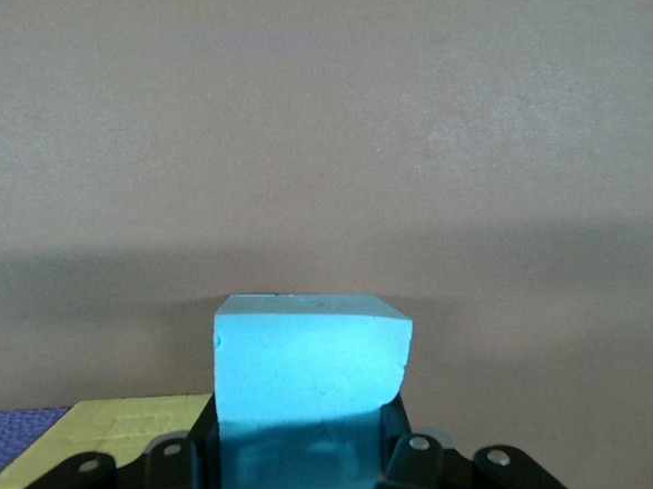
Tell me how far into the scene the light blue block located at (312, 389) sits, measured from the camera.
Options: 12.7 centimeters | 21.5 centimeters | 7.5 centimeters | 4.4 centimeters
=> 12.7 centimeters
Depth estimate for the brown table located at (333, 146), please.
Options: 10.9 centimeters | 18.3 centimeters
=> 18.3 centimeters
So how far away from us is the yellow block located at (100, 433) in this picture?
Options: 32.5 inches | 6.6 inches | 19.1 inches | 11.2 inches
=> 6.6 inches
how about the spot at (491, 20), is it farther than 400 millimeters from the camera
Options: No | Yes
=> No
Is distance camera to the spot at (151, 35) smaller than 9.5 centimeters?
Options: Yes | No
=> No
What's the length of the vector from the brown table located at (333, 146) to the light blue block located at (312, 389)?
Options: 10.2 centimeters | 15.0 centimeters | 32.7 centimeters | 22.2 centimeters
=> 10.2 centimeters
